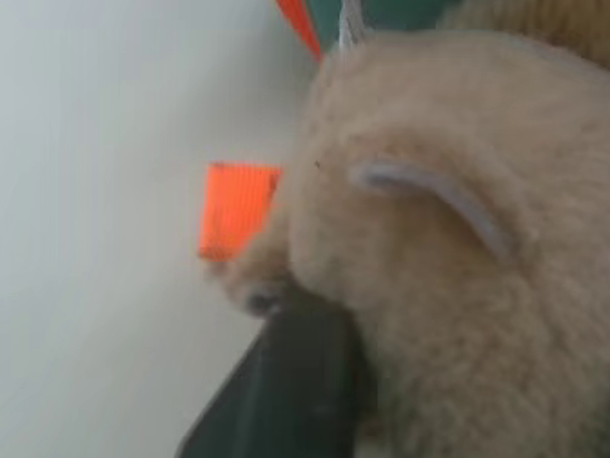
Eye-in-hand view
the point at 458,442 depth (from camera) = 0.071 m
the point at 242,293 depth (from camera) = 0.100 m
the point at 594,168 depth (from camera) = 0.073 m
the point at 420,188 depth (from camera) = 0.072 m
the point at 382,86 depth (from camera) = 0.083 m
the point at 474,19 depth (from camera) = 0.092 m
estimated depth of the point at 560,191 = 0.072 m
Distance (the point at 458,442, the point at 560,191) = 0.028 m
